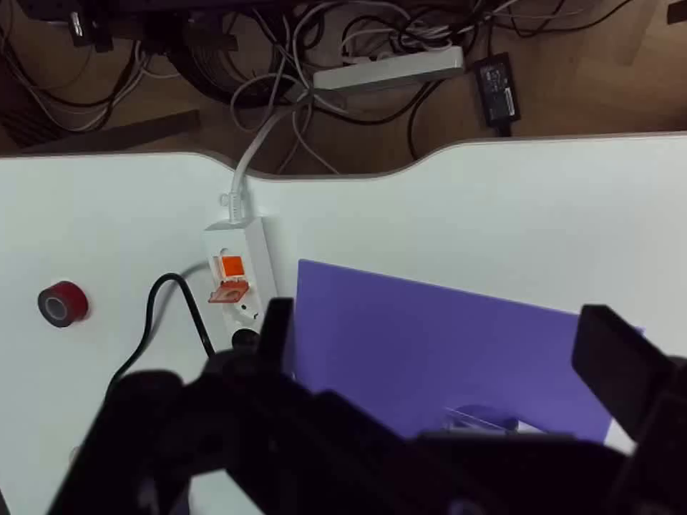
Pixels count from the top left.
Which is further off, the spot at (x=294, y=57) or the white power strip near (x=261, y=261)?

the spot at (x=294, y=57)

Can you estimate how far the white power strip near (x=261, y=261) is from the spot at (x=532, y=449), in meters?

0.456m

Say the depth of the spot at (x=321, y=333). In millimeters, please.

570mm

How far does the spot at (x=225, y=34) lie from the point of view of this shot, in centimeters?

126.9cm

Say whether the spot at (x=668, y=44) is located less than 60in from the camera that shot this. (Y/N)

Y

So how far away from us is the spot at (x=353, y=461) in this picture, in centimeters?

8.1cm

